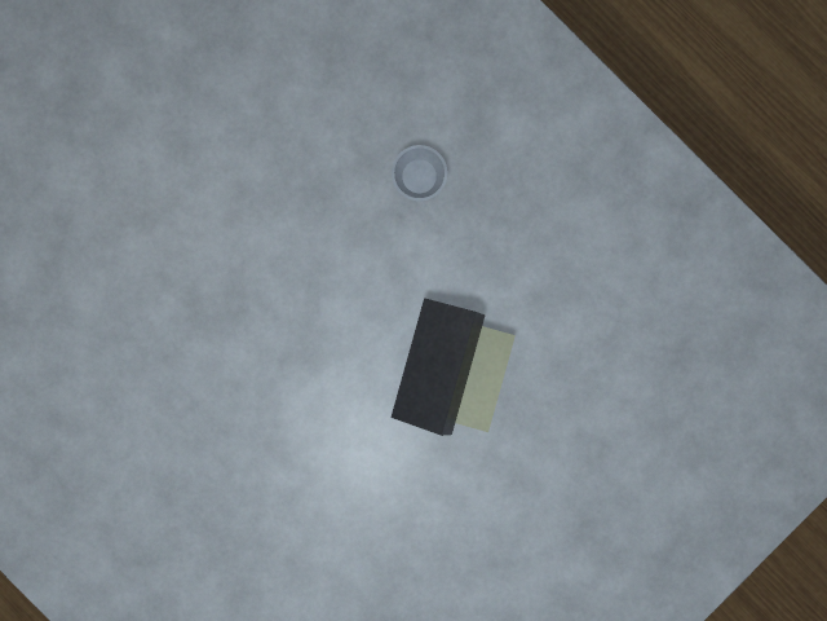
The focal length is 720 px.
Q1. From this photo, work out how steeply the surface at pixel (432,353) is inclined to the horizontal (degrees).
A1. 26

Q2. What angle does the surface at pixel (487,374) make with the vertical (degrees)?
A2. 90

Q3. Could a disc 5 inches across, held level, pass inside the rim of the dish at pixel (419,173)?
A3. no

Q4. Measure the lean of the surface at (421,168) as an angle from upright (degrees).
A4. 89

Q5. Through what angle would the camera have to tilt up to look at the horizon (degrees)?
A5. 90

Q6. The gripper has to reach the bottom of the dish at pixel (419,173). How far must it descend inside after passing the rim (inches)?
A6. 1

